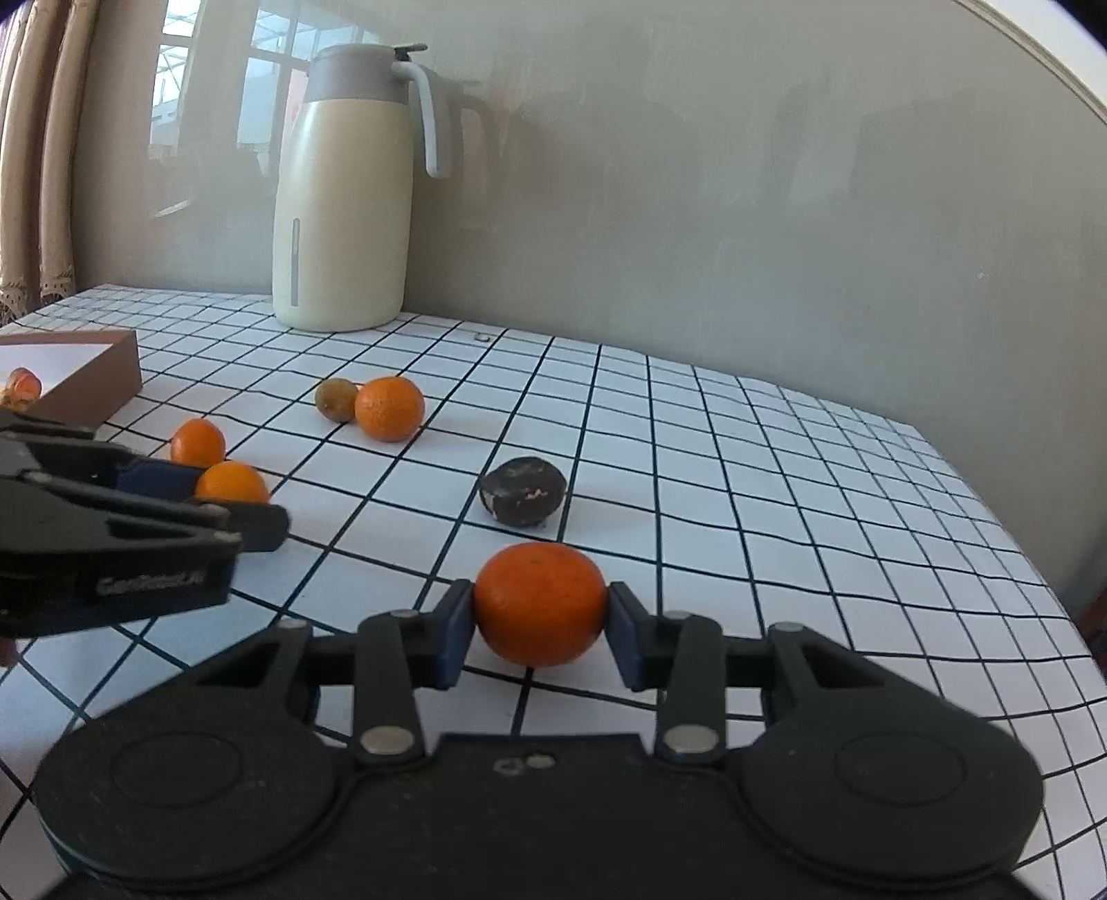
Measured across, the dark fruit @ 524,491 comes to 1.4 inches.
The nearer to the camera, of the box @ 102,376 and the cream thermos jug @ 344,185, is the box.
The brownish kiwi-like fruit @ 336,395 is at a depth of 11.4 inches.
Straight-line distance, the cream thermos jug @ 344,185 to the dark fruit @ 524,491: 13.1 inches.
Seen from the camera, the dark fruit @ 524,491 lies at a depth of 9.0 inches.
